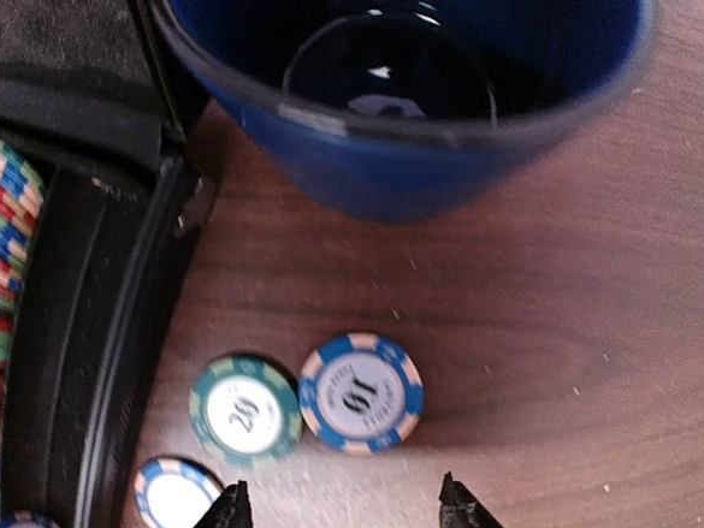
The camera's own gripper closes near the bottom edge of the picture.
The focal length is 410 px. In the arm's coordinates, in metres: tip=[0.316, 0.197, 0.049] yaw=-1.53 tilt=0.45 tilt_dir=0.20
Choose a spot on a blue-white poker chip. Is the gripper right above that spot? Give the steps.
Blue-white poker chip: at (360, 384)
Where the gripper would land: (352, 453)
Offset right in the picture ≈ 0.003 m
Offset up in the picture ≈ 0.025 m
Picture right, in the arm's axes = (cos(yaw), sin(yaw)) = (cos(-1.53), sin(-1.53)) = (0.041, -0.999)
Picture up, in the arm's axes = (-sin(yaw), cos(yaw)) = (0.999, 0.041)
Move = offset right * picture right + offset up * picture up = 0.003 * (0.041, -0.999) + 0.025 * (0.999, 0.041) = (0.025, -0.002) m
Goal = tip + move = (0.316, 0.197) + (0.025, -0.002) = (0.341, 0.195) m
Length of the move = sqrt(0.025^2 + (-0.002)^2) = 0.025 m
Lined up (within 0.02 m)? 0.025 >= 0.02, so no
